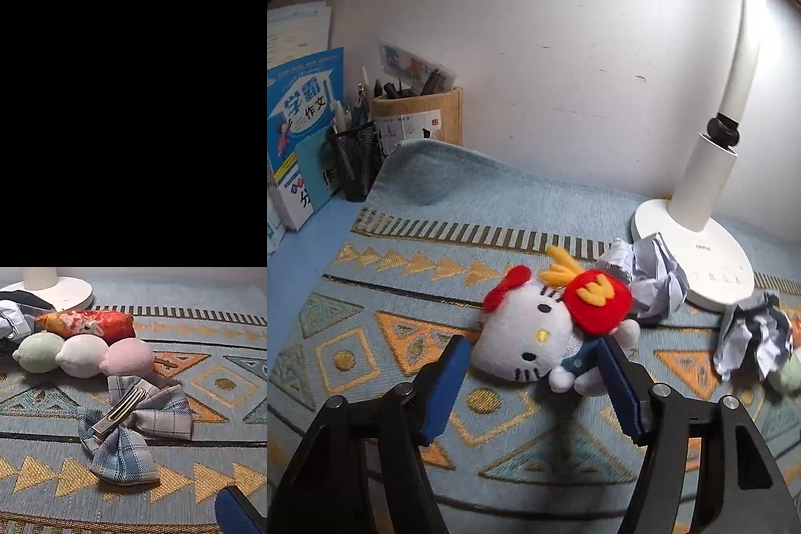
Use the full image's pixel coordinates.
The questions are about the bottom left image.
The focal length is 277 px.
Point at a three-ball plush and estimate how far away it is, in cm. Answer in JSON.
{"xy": [82, 356], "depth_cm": 20.5}
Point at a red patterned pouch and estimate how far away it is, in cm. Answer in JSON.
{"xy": [86, 325], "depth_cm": 22.5}
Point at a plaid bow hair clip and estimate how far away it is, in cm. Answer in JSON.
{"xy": [131, 428], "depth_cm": 17.8}
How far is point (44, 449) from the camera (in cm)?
17.6
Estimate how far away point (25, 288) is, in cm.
36.0
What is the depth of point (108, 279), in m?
0.394
